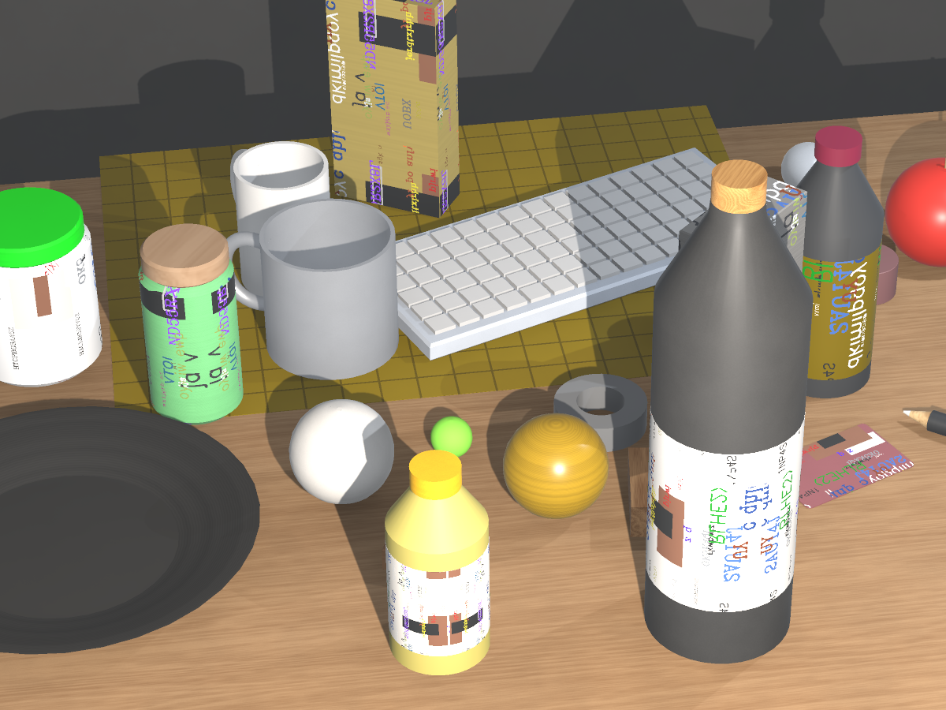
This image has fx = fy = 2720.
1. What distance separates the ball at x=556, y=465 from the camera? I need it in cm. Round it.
168
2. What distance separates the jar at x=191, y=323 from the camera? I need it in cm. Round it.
175
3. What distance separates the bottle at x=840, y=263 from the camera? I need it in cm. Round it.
176
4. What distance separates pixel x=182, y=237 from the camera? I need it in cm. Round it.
176
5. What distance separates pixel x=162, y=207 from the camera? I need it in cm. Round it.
203
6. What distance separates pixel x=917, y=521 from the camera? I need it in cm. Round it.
171
